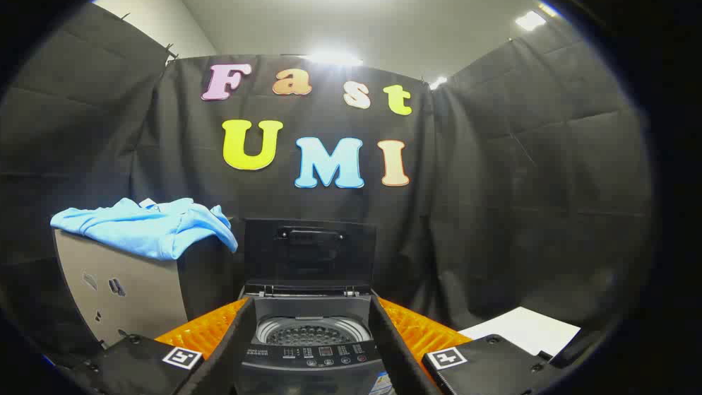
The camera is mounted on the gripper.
Estimate the depth separation of the surface at (x=490, y=133) relative to the clothes at (x=149, y=227). In cm, please. No need to be exact. Just the number.
74

From where this photo was taken, how far away is the washing machine at (x=310, y=370) (cm)? No need to be exact. Just the number.
29

Tell me how far into the scene the surface at (x=300, y=157) sits, measured from the camera. In cm, please. No need to be exact. Just the number.
117

dist the surface at (x=389, y=241) to the washing machine at (x=310, y=370) (cm)? No need to be exact. Just the number.
100

between the surface at (x=289, y=123) and the surface at (x=409, y=61) which is further from camera
surface at (x=409, y=61)

Tell which is farther away: the surface at (x=200, y=277) or the surface at (x=389, y=241).
surface at (x=389, y=241)

How far is the clothes at (x=149, y=227) to the surface at (x=409, y=61) (cm)? No need to be exact. Just the number.
253

